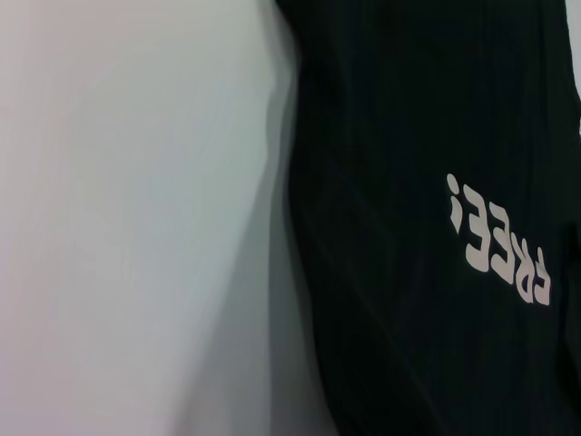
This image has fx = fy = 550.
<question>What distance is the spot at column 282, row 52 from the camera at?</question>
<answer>About 23.7 centimetres</answer>
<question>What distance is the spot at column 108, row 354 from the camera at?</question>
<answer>About 14.9 centimetres</answer>
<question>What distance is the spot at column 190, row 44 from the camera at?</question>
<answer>About 19.5 centimetres</answer>
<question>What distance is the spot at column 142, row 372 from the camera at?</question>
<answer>About 15.6 centimetres</answer>
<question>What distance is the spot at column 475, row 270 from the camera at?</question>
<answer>About 33.7 centimetres</answer>
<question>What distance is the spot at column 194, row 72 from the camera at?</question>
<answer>About 19.4 centimetres</answer>
